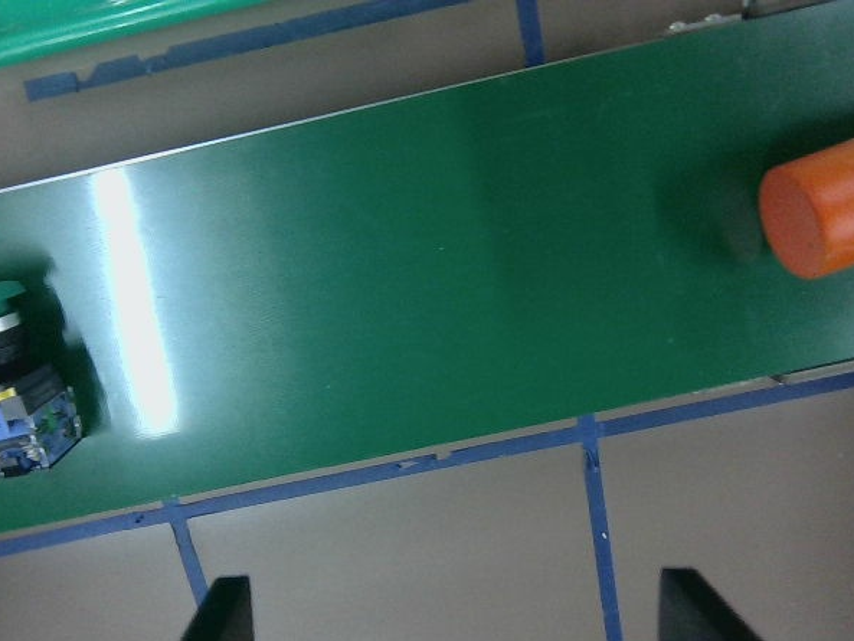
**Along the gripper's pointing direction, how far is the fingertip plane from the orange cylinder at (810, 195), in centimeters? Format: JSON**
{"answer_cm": 10.0}

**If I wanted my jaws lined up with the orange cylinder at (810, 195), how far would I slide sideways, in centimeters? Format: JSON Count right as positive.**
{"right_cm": 13.9}

